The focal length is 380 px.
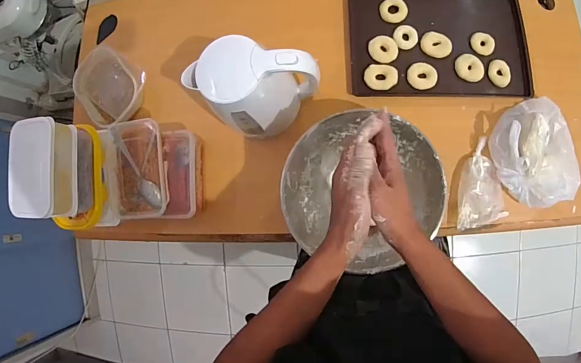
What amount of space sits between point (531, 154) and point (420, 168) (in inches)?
8.42

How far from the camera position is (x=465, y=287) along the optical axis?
0.385 meters

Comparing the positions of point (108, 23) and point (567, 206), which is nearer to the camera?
point (567, 206)

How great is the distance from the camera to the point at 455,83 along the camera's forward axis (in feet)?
2.161

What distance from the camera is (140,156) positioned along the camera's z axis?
648mm

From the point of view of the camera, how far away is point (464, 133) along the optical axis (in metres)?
0.659

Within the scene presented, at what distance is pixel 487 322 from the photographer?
0.364 meters

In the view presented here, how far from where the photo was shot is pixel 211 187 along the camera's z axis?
73.8 centimetres

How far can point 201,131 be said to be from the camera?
0.738 m

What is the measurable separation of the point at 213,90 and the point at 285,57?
4.44 inches

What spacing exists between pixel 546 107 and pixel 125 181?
2.670 ft

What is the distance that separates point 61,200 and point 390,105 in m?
0.596

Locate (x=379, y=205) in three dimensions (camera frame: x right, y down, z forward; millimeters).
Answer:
(99, 27, 416)

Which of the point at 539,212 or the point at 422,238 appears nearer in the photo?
the point at 422,238

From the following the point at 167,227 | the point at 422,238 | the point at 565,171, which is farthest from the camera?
the point at 167,227

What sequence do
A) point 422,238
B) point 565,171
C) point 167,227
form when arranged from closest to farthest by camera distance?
point 422,238, point 565,171, point 167,227

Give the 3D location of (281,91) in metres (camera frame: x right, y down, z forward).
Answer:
(-0.016, -0.156, 0.639)

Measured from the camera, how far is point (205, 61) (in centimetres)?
52.2

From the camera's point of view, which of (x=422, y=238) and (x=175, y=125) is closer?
(x=422, y=238)

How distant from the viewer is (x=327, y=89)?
2.287 feet

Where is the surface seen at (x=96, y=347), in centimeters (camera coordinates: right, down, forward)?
(-95.7, 79.8, 153.1)

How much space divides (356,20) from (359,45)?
5.6 cm

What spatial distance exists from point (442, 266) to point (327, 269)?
0.133 metres
